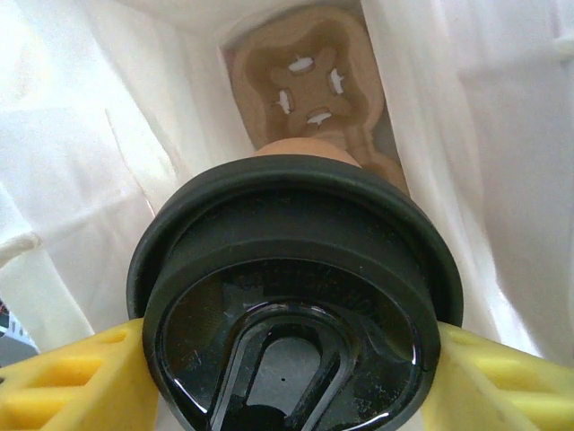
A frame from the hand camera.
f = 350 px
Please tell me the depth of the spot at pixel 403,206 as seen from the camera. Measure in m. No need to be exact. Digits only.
0.08
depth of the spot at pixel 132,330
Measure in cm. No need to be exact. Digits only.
8
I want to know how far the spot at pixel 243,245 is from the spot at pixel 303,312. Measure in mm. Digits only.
21
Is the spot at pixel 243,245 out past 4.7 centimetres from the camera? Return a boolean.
True
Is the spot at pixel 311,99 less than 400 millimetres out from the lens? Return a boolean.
True
